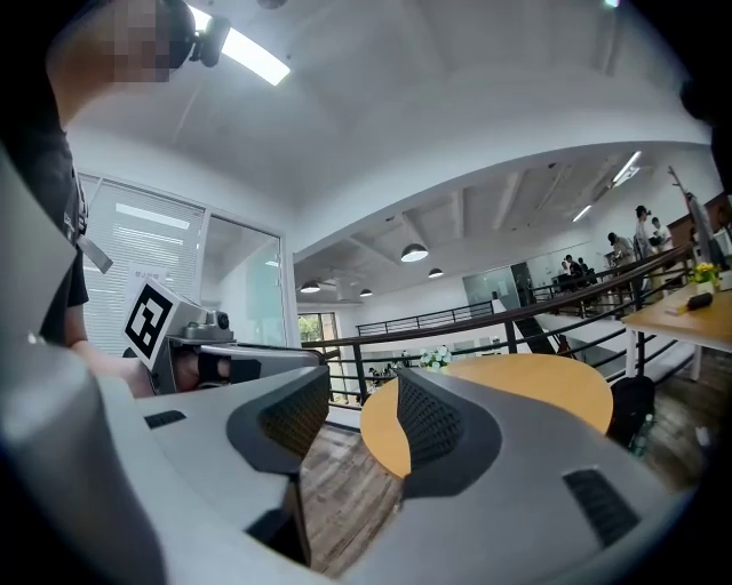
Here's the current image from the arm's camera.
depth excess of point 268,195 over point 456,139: 2 ft
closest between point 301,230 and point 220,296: Point 220,296
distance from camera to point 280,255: 7 ft
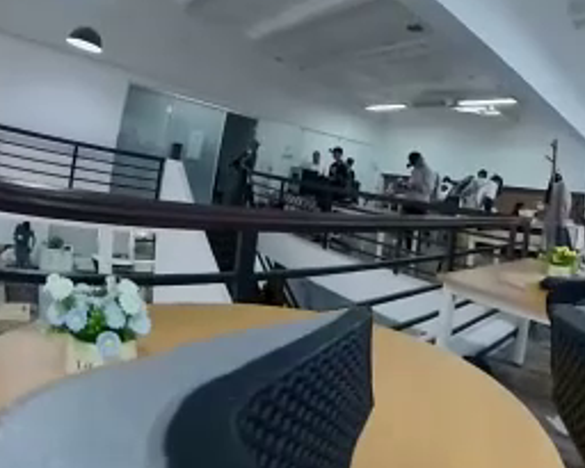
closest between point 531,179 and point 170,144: Point 531,179
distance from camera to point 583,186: 14 ft
